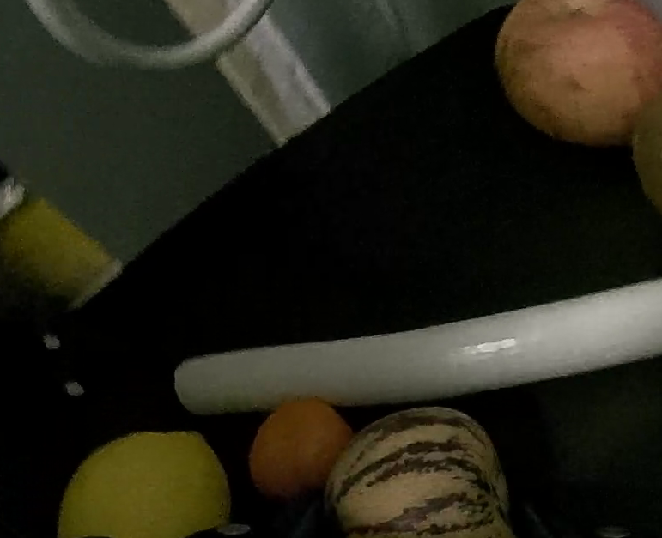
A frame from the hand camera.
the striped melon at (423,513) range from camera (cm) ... 11.4
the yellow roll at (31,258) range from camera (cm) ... 149.0
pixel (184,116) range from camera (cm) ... 98.4
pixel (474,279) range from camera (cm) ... 23.6
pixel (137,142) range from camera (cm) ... 97.5
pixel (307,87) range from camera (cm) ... 59.9
